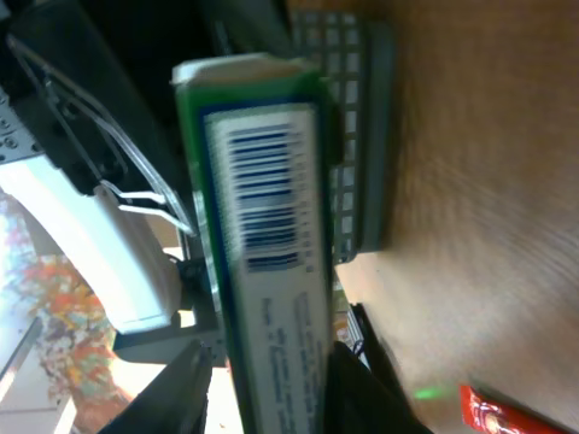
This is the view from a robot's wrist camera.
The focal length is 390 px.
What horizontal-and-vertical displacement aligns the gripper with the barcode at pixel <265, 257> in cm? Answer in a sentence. In the wrist camera view, aligning the jaws with the barcode at pixel <265, 257> takes a move of 0.1 cm to the right and 3.7 cm up.
